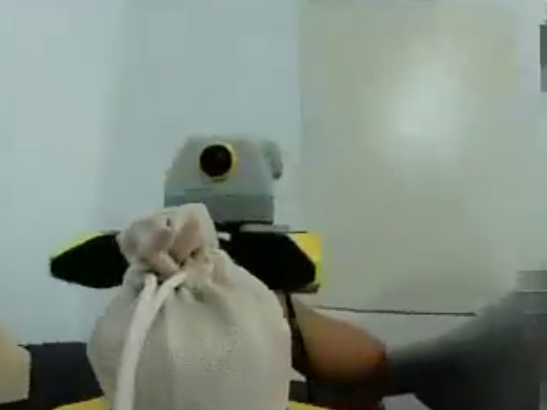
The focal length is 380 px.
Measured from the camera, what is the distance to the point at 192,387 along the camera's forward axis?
81mm

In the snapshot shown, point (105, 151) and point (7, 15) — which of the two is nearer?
point (7, 15)

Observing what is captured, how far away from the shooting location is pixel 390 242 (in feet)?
2.315

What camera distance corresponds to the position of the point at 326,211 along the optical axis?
2.433 feet

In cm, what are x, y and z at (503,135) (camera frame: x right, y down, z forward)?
(51.3, -15.8, 70.3)

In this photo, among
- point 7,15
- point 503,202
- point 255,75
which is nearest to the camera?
point 7,15

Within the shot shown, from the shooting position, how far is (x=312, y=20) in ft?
2.710

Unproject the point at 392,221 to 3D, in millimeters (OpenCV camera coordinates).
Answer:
(234, 29, 712)

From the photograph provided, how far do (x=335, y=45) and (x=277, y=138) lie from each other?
26.8 centimetres

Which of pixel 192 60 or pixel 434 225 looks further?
pixel 192 60

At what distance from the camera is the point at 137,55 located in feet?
2.963

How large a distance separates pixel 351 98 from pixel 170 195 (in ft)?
2.039

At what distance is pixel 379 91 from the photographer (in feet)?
2.514

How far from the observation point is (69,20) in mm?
709

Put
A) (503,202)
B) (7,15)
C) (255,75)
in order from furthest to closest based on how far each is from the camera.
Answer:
(255,75), (503,202), (7,15)

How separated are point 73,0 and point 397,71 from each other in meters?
0.764

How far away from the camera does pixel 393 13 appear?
792 millimetres

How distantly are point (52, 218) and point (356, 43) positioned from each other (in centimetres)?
78.2

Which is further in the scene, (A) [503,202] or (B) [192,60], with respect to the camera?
(B) [192,60]

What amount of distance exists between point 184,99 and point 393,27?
1.745ft

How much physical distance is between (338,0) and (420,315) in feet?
2.387

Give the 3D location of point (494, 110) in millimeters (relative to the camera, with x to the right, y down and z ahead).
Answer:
(504, -213, 715)

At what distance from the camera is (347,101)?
30.48 inches
